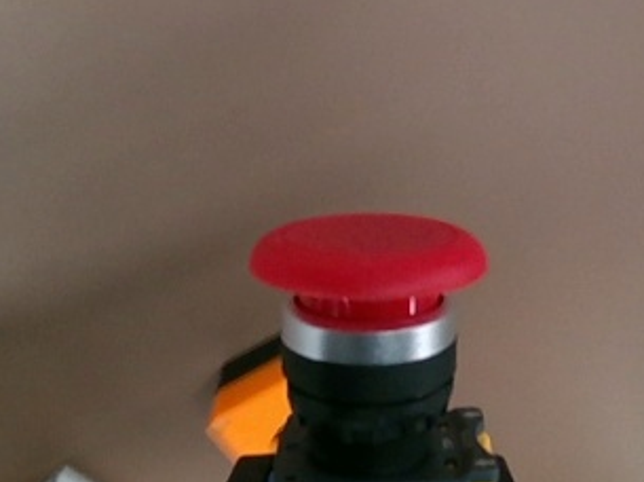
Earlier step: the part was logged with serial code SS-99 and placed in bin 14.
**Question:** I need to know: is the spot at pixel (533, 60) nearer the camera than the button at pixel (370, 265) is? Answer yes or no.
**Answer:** no

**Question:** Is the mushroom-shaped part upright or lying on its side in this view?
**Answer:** Upright

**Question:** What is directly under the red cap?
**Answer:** A silver ring

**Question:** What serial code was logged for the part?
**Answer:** The part was logged with serial code SS-99.

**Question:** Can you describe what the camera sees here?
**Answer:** A red mushroom-shaped push button with a silver collar and a black body stands in front of a plain brownish surface. Part of an orange and black object shows behind it, and a small pale object peeks in at the bottom left corner.

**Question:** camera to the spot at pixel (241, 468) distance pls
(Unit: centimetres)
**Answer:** 15.7cm

